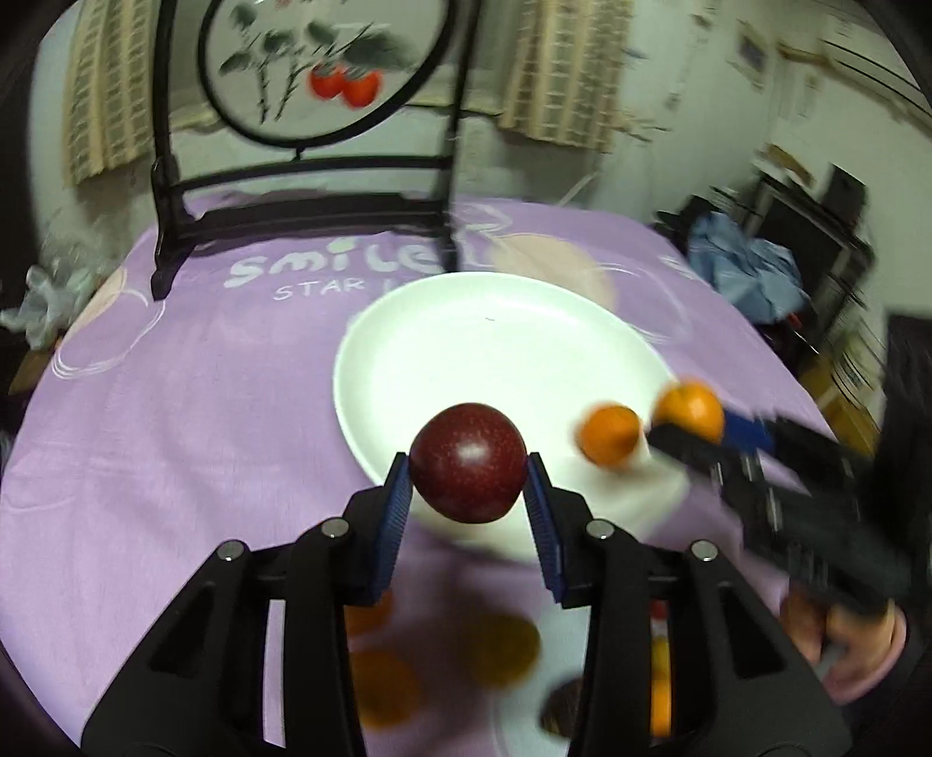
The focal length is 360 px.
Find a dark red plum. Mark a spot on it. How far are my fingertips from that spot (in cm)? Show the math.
Where the fingertips would meet: at (464, 463), depth ≈ 13.1 cm
Dark red plum: at (467, 461), depth ≈ 10.1 cm
Ahead = object depth - fingertip depth = 10.1 - 13.1 = -3.0 cm
Right of the fingertips ≈ 0.1 cm
Down from the fingertips ≈ -0.9 cm
Distance = sqrt(ahead^2 + right^2 + down^2) = sqrt((-3.0)^2 + 0.1^2 + (-0.9)^2) = 3.1 cm
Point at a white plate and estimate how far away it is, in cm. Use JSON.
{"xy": [466, 325], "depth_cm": 30.5}
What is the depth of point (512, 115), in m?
0.75
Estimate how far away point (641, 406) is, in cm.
26.5
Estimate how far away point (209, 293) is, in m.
0.29
